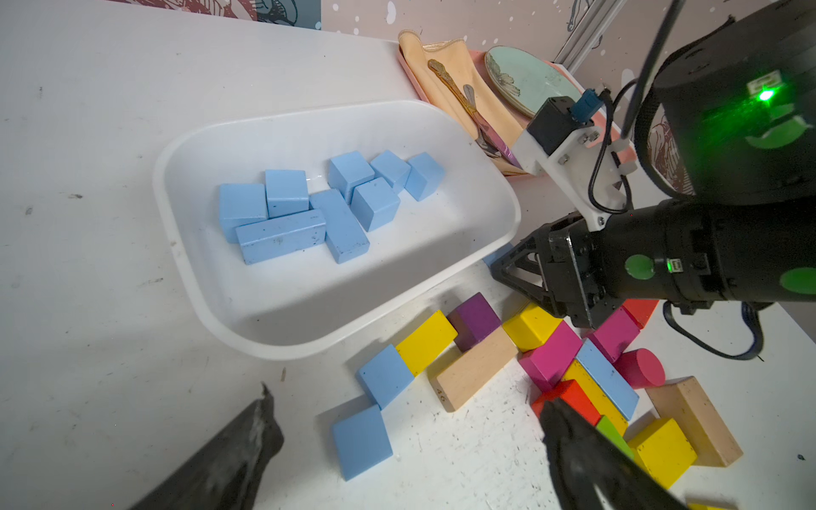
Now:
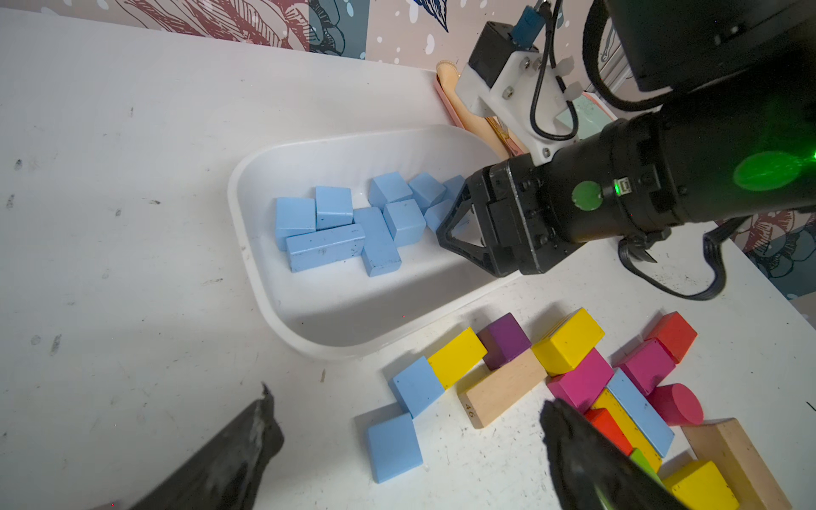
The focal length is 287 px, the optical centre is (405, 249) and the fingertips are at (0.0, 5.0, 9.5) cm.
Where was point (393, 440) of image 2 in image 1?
[361, 434]
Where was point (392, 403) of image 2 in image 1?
[359, 395]
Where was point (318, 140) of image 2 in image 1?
[264, 117]
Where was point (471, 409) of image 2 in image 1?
[442, 393]
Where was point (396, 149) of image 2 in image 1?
[355, 127]
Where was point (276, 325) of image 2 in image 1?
[217, 330]
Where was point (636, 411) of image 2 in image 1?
[603, 378]
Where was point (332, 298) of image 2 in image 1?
[292, 290]
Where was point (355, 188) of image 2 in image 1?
[311, 170]
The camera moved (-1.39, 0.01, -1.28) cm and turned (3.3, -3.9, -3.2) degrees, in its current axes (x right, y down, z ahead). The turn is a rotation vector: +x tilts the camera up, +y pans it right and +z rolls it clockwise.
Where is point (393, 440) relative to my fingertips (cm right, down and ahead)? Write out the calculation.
Match in image 1: (361, 434)
Lens distortion: small
Without the rotation = (361, 434) rotated by (-3.3, 3.9, 3.2) degrees = (368, 454)
Disparity in x = 368 − 393 = -25 px
Pixels from centre = 368 − 405 = -37 px
Depth = (focal length × move right − pixels from centre × move ahead) / disparity = (287 × (-1.39) − (-37) × (-1.28)) / (-25) = (-398.93 − 47.36) / (-25) = -446.29 / (-25) = 17.9 cm
Right of the camera ≈ -0.8 cm
Down from the camera ≈ 11.2 cm
Offset = (right, down, depth) − fingertips = (-0.8, 11.2, 17.9) − (0.0, 5.0, 9.5) = (-0.8, 6.2, 8.4) cm
Between the fingers? no
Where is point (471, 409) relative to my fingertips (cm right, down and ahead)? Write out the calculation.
Match in image 1: (442, 393)
Lens distortion: small
Without the rotation = (442, 393) rotated by (-3.3, 3.9, 3.2) degrees = (455, 418)
Disparity in x = 455 − 471 = -16 px
Pixels from centre = 455 − 405 = 50 px
Depth = (focal length × move right − pixels from centre × move ahead) / disparity = (287 × (-1.39) − 50 × (-1.28)) / (-16) = (-398.93 − (-64)) / (-16) = -334.93 / (-16) = 20.9 cm
Right of the camera ≈ 4.8 cm
Down from the camera ≈ 10.9 cm
Offset = (right, down, depth) − fingertips = (4.8, 10.9, 20.9) − (0.0, 5.0, 9.5) = (4.8, 5.9, 11.4) cm
Between the fingers? no
